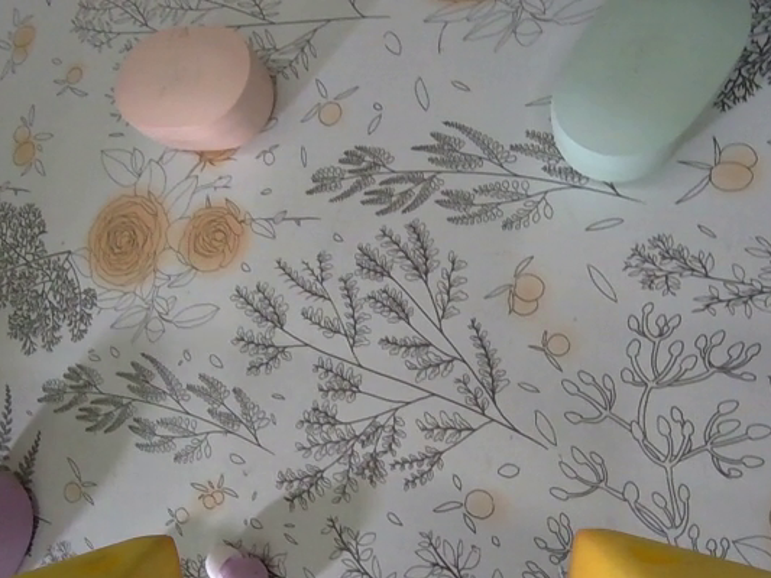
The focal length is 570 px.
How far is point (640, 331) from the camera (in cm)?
16.8
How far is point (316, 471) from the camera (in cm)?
19.3
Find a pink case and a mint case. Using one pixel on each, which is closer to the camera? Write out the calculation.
Pink case: pixel (187, 88), depth ~ 20.0 cm
Mint case: pixel (647, 81), depth ~ 15.1 cm
Depths: 15.1 < 20.0
Closer: mint case
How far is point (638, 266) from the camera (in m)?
0.170
